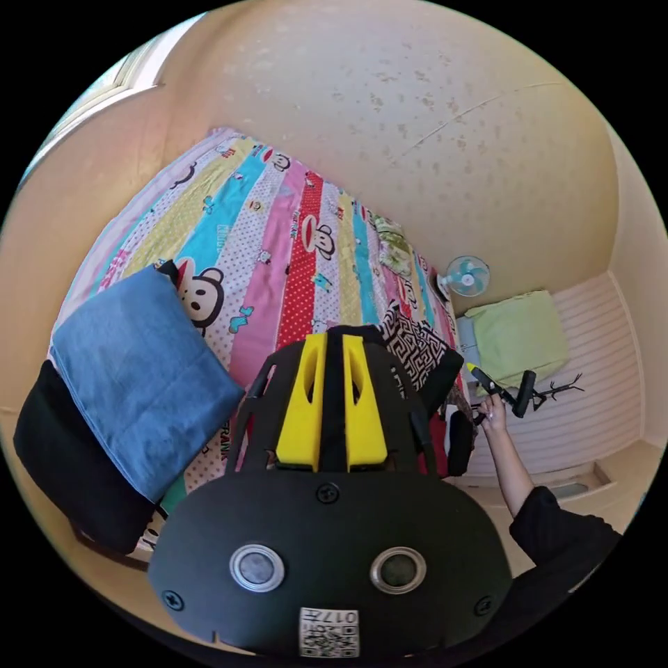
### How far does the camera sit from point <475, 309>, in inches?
roughly 80.1in

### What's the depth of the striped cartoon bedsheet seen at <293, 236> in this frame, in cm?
roughly 61.7cm

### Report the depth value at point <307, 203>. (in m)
roughly 0.721m

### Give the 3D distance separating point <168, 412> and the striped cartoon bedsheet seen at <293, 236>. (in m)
roughly 0.626m

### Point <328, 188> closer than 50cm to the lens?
no

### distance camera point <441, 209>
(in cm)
roughly 100.3cm

